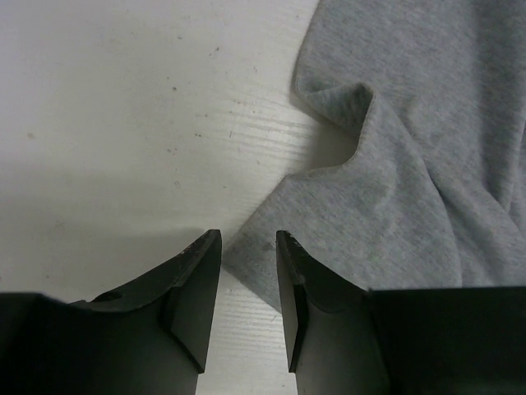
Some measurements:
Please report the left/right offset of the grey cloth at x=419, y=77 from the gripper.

9.7 cm to the right

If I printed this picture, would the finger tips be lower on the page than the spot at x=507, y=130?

yes

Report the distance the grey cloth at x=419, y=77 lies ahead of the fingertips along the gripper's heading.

8.7 cm

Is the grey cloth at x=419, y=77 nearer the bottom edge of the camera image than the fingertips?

no

